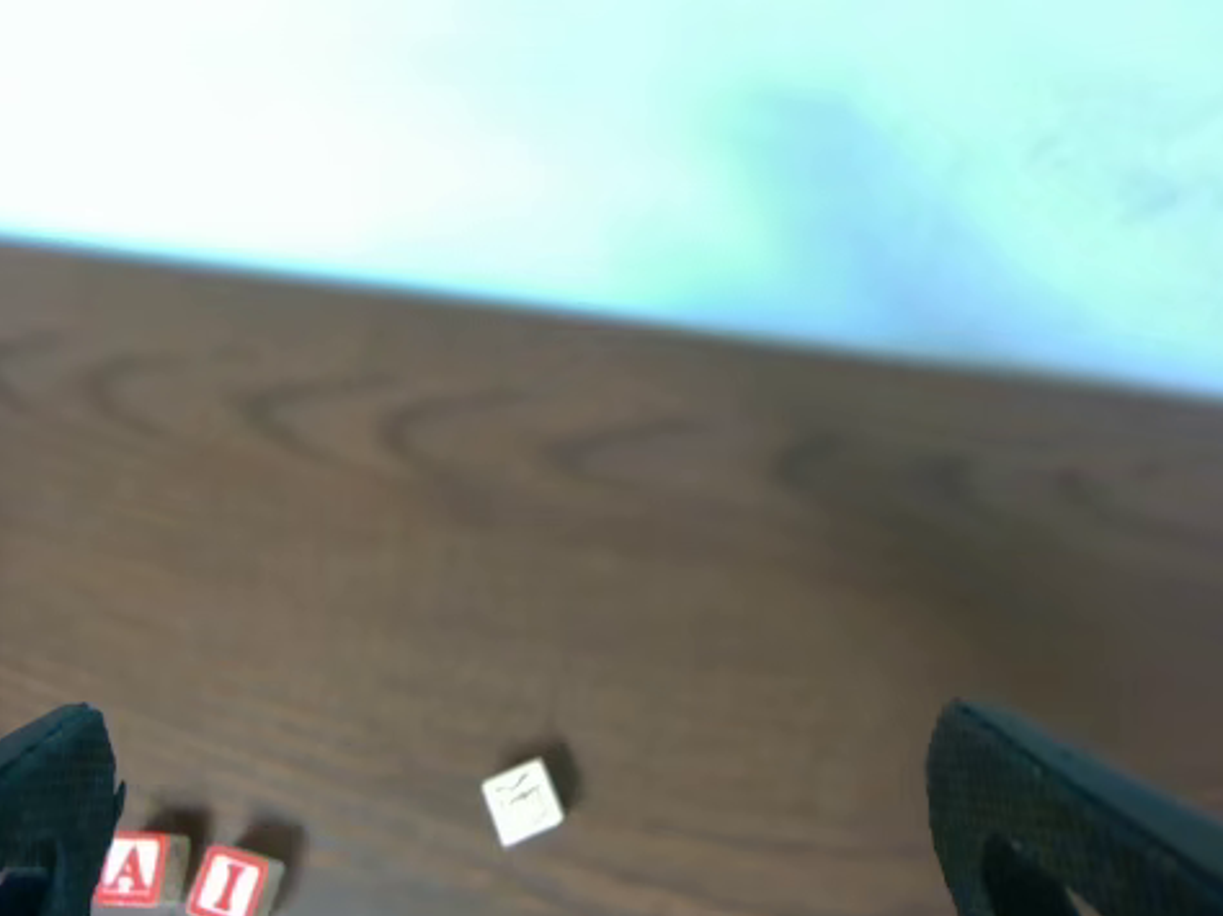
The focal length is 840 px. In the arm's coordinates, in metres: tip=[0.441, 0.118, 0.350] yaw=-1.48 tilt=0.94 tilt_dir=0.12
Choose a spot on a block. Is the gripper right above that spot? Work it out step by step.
Block: at (519, 790)
Spot straight below the gripper: (544, 891)
Offset right in the picture ~ -0.011 m
Offset up in the picture ~ 0.042 m
Picture right, in the arm's axes = (cos(yaw), sin(yaw)) = (cos(-1.48), sin(-1.48)) = (0.091, -0.996)
Picture up, in the arm's axes = (-sin(yaw), cos(yaw)) = (0.996, 0.091)
Move = offset right * picture right + offset up * picture up = -0.011 * (0.091, -0.996) + 0.042 * (0.996, 0.091) = (0.041, 0.015) m
Target = tip + move = (0.441, 0.118) + (0.041, 0.015) = (0.482, 0.133) m
Distance to move = sqrt(0.041**2 + 0.015**2) = 0.044 m
Lined up (within 0.02 m)? 0.044 >= 0.02, so no
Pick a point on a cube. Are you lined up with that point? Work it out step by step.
Cube: at (238, 881)
Spot straight below the gripper: (544, 891)
Offset right in the picture ~ -0.141 m
Offset up in the picture ~ 0.002 m
Picture right, in the arm's axes = (cos(yaw), sin(yaw)) = (cos(-1.48), sin(-1.48)) = (0.091, -0.996)
Picture up, in the arm's axes = (-sin(yaw), cos(yaw)) = (0.996, 0.091)
Move = offset right * picture right + offset up * picture up = -0.141 * (0.091, -0.996) + 0.002 * (0.996, 0.091) = (-0.011, 0.141) m
Target = tip + move = (0.441, 0.118) + (-0.011, 0.141) = (0.430, 0.259) m
Distance to move = sqrt((-0.011)**2 + 0.141**2) = 0.141 m
Lined up (within 0.02 m)? 0.141 >= 0.02, so no
